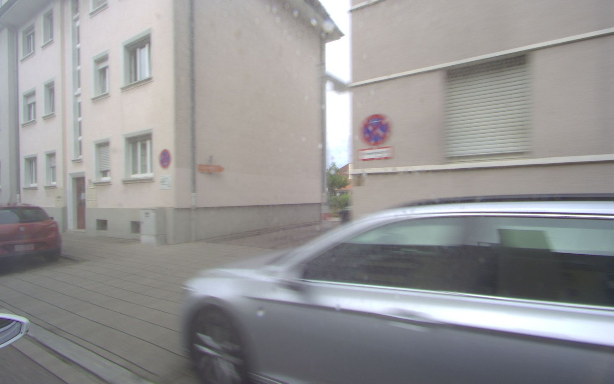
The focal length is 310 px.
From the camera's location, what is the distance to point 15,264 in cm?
723

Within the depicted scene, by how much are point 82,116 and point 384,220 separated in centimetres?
1502

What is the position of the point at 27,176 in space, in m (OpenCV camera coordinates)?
(-14.26, -1.04, 15.98)

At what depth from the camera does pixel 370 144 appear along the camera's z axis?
584 cm

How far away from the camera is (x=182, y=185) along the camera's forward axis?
379 inches

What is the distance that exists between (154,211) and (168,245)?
1066 millimetres

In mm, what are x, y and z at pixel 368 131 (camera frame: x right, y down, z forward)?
(1143, -1192, 5849)

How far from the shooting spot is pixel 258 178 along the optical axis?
41.4ft

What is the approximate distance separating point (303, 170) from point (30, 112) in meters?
14.3

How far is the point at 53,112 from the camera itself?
14683mm

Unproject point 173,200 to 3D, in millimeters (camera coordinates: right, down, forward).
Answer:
(-4070, 68, 9537)

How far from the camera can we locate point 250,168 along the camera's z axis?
12.2m

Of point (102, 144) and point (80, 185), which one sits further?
point (80, 185)

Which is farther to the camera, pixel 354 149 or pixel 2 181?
pixel 2 181

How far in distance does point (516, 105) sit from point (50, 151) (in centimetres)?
1777

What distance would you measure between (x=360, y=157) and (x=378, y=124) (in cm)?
67

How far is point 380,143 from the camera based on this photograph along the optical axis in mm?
5733

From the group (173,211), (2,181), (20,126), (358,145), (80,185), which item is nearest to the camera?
(358,145)

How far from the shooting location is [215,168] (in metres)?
10.5

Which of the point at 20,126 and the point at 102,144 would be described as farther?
the point at 20,126

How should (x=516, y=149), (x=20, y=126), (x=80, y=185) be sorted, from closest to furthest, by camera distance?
(x=516, y=149), (x=80, y=185), (x=20, y=126)

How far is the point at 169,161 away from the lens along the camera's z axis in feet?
31.6

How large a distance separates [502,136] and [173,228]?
8605 mm
